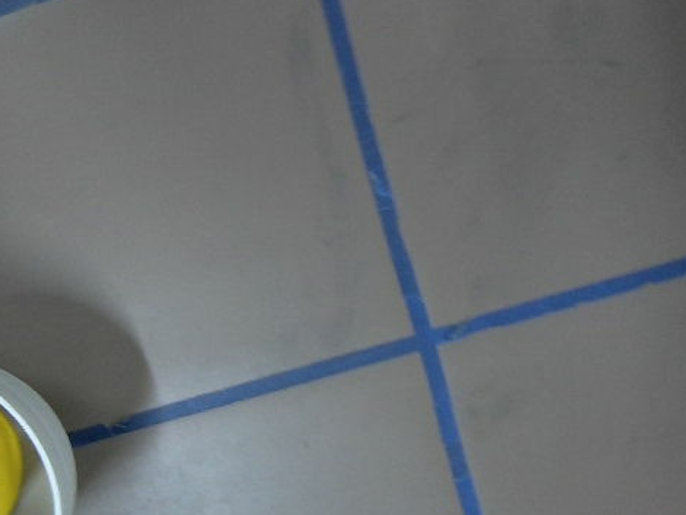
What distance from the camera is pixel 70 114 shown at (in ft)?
1.21

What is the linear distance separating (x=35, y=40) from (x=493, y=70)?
0.794ft

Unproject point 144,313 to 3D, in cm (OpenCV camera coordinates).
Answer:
(-11.2, 3.2, 37.8)

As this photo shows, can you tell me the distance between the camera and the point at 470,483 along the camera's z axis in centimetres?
38.6

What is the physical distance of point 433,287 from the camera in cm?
37.5

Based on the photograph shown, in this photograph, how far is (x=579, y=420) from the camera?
381 mm

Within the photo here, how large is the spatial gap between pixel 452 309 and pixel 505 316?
0.095 feet

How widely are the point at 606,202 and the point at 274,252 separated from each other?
18.0 cm

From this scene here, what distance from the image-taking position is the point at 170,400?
38.4cm

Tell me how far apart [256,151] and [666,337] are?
0.24m

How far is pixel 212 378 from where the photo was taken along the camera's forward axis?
0.38 metres

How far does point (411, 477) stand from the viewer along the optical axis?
1.267ft

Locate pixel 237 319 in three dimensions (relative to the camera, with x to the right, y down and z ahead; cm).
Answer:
(-5.9, 3.5, 37.8)

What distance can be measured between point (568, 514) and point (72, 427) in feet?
0.95

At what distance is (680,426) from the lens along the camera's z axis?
0.38 meters

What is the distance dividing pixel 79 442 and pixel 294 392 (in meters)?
0.13

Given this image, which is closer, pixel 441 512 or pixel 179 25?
pixel 179 25

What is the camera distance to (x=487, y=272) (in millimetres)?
373

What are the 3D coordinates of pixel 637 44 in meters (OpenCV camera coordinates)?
(0.151, -0.109, 0.360)

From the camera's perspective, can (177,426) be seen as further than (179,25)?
Yes
